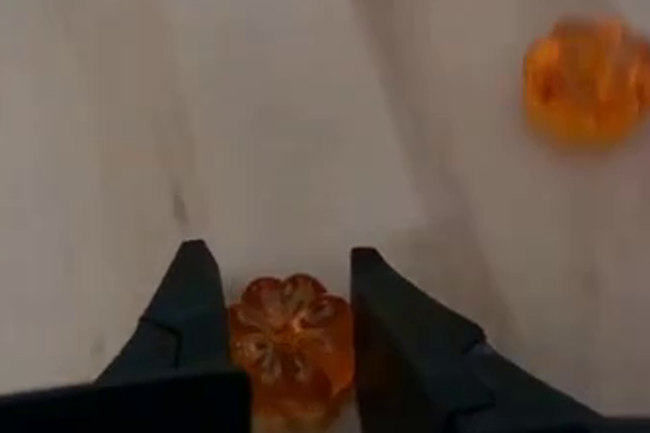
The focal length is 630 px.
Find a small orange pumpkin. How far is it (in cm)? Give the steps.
Position in the image: (291, 346)
Edges: (287, 278), (298, 432)
Size in pixels = √((298 - 287)² + (432 - 278)²) = 154 px
Actual size ≈ 2.4 cm
Depth = focal length · actual size / size in pixels = 630 · 2.4 / 154 = 9.8 cm
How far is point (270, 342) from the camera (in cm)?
10.1
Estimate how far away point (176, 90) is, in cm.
13.8
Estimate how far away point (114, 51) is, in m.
0.148
